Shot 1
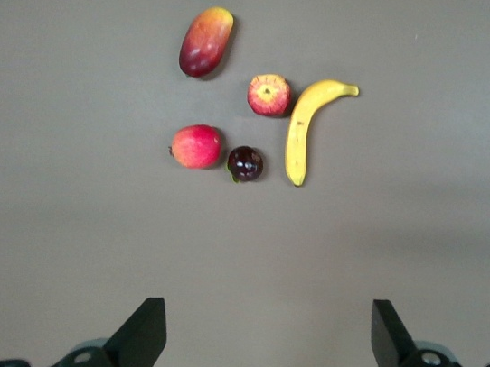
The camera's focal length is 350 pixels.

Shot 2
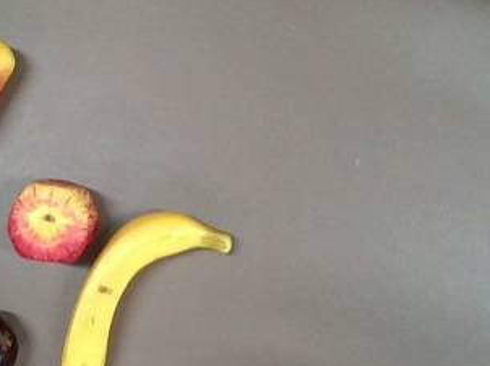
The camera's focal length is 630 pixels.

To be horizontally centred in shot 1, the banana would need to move left.
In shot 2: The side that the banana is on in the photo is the left.
